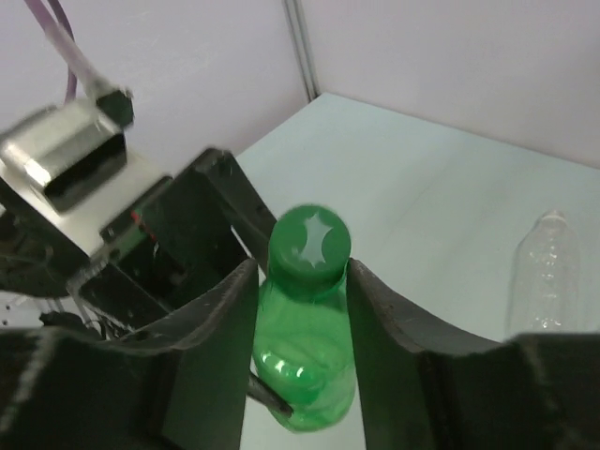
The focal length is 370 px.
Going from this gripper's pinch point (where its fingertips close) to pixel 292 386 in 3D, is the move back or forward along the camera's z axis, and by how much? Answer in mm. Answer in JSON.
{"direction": "forward", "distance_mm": 19}

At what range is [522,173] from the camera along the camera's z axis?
62.0cm

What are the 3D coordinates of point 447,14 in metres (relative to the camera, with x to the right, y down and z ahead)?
(0.241, -0.357, 0.608)

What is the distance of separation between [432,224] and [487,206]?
0.093 metres

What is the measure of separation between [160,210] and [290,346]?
10.2 centimetres

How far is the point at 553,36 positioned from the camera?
0.523 metres

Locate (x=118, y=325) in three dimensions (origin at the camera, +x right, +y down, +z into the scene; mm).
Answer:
(-88, 47, 173)

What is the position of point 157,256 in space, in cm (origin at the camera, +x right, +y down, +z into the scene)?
(-8.5, 1.7, 21.2)

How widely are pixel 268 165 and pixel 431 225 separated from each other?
1.257 ft

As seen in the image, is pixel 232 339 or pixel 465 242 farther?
pixel 465 242

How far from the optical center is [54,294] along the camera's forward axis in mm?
281

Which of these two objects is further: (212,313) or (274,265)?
(274,265)

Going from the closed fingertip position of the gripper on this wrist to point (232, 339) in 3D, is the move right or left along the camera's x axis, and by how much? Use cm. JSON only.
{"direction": "left", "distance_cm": 1.9}

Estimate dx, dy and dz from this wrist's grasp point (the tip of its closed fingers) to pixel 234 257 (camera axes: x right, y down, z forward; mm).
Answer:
(-45, 3, 97)

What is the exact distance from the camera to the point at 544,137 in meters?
0.626

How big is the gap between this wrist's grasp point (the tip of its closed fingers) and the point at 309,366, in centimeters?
4.6

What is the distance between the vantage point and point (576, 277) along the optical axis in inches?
18.81

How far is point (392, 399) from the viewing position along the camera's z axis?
0.257 ft

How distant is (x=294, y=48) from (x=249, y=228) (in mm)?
821

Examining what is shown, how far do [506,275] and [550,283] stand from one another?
2.06 inches

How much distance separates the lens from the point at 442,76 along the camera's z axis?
690 millimetres

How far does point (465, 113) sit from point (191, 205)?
658 mm

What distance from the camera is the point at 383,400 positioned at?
86 millimetres

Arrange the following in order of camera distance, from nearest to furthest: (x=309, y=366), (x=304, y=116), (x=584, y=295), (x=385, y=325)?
(x=385, y=325) → (x=309, y=366) → (x=584, y=295) → (x=304, y=116)

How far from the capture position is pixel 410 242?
0.583m

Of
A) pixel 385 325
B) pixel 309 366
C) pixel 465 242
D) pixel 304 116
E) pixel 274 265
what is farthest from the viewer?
pixel 304 116
